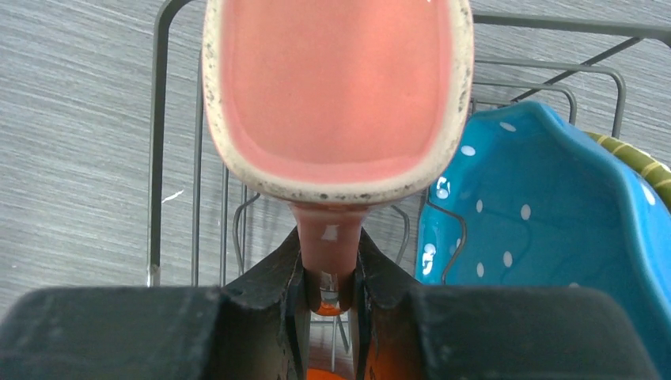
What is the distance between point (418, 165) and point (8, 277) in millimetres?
328

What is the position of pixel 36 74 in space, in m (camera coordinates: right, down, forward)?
(-0.218, -0.084, 0.245)

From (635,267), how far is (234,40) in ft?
0.382

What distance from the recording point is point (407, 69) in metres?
0.080

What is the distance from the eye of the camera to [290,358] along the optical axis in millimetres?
76

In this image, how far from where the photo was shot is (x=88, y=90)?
0.814 feet

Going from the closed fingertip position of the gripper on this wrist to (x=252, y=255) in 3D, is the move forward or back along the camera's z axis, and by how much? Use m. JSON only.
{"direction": "forward", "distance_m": 0.119}

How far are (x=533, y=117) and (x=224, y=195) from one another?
0.209 m

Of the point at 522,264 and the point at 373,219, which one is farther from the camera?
the point at 373,219

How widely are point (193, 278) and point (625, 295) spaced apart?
26.1 cm

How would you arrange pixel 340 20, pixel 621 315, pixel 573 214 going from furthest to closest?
pixel 573 214 > pixel 340 20 > pixel 621 315

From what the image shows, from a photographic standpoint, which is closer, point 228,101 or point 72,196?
point 228,101

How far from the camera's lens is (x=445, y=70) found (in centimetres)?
8.1

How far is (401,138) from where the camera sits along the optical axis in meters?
0.082

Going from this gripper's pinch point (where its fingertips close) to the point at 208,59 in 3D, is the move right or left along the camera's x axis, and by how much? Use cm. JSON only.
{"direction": "left", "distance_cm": 2.7}

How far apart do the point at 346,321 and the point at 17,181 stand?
27.0 centimetres

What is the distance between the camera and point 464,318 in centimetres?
3.2

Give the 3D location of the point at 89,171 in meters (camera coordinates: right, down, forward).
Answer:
(-0.186, -0.015, 0.254)

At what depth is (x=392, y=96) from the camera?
0.081 metres

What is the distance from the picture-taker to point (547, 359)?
0.098ft

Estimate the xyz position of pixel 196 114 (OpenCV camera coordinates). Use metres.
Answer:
(-0.105, -0.057, 0.254)

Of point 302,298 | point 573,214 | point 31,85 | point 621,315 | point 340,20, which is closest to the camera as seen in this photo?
point 621,315

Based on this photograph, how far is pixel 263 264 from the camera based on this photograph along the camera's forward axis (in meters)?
0.096

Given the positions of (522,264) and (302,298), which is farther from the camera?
(522,264)

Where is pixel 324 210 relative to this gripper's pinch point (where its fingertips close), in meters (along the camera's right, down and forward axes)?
(0.000, -0.012, -0.058)

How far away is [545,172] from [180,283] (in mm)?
257

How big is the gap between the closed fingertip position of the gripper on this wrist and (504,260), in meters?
0.093
